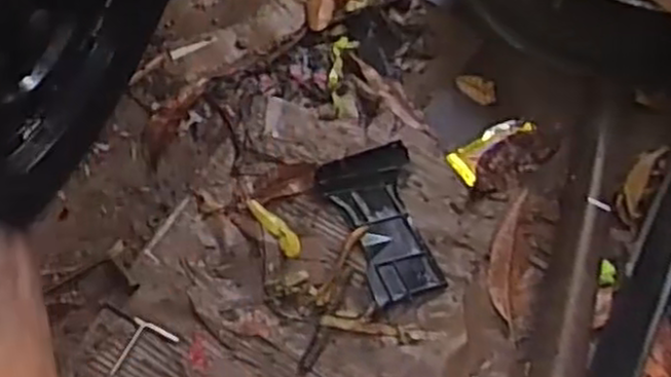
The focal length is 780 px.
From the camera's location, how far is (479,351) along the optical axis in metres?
1.073

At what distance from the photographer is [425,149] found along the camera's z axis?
3.920ft

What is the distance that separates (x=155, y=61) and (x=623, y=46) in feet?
2.399

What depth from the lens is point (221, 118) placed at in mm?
1161

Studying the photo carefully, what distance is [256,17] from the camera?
1.275 metres

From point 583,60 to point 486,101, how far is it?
19.0 centimetres

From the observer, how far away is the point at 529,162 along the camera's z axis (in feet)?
4.134

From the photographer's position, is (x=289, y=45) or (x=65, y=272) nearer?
(x=65, y=272)

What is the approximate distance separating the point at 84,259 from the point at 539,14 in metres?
0.828

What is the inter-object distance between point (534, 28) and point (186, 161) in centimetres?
63.5

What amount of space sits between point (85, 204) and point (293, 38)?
0.441 metres

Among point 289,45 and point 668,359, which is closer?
point 668,359

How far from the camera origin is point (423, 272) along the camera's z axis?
1.100 meters

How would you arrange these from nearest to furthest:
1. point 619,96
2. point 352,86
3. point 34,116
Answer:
point 34,116, point 352,86, point 619,96

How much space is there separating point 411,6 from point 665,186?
0.479 metres

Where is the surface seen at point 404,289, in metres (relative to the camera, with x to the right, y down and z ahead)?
(0.086, 0.132, 1.069)

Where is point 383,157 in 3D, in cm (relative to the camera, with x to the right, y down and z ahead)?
(6.5, -4.5, 116.2)

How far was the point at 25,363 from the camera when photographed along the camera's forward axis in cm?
53.2

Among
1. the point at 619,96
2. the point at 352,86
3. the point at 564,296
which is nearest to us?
the point at 564,296

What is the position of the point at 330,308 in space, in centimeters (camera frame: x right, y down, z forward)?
(-1.0, 15.7, 104.4)

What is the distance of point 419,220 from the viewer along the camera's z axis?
1156 millimetres

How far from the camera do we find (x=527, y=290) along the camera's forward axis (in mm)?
1128

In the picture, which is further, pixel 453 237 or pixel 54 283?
pixel 453 237
